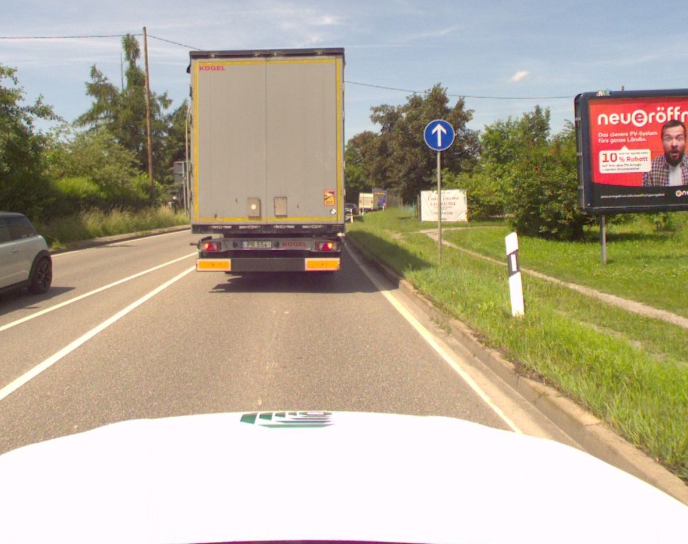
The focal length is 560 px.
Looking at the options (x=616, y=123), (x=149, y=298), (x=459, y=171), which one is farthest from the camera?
(x=459, y=171)

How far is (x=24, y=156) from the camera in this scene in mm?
16902

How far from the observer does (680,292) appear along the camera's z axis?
10.6 metres

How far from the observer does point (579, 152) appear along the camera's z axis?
13973 mm

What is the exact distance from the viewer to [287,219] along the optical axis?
9163 millimetres

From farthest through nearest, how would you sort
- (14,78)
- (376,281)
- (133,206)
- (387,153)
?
(387,153)
(133,206)
(14,78)
(376,281)

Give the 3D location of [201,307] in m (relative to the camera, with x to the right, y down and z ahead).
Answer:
(-2.12, 0.50, 8.16)

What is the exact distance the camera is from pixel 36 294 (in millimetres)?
8976

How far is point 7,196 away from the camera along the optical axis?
55.9 feet

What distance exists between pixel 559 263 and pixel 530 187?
661 cm

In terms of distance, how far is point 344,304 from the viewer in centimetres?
874

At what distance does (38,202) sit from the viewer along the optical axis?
18861 millimetres

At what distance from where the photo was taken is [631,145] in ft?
45.6

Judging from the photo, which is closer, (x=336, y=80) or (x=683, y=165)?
(x=336, y=80)

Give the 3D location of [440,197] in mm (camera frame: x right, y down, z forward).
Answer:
(5288, -4304, 32942)

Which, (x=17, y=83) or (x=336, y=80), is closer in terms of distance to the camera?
(x=336, y=80)

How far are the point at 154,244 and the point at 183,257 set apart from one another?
17.9ft

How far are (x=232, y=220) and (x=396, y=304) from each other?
2.94 meters

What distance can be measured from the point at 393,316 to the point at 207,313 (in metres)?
2.50

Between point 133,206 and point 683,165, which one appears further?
point 133,206

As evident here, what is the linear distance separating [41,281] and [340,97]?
590 cm

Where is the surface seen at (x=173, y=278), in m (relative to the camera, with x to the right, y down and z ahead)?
(-3.44, 0.12, 10.99)

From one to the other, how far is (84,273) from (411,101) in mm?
30488
